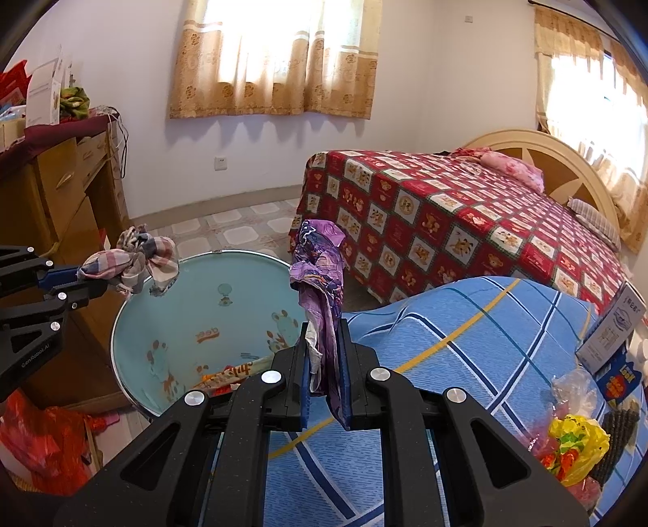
### From this vantage point, how far off is the blue plaid cloth at 465,324 in m? Format: JSON
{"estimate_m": 0.219}

### What distance separates the purple foil wrapper at 319,264 from the camera in m? Format: JSON
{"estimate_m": 0.132}

### For the spot at pixel 127,382 and the spot at pixel 445,143, whose distance to the camera is larger? Format: JSON
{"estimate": "spot at pixel 445,143"}

### What's the length of the vector from the purple foil wrapper at 319,264 to the spot at pixel 445,143 in m? Format: JSON
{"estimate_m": 2.812}

### Where along the depth axis is the spot at pixel 378,223, counting from the camera in m? Format: JSON
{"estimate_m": 0.788}

### What distance separates the spot at pixel 465,159 from the camera in m? Format: JSON
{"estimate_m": 1.604}

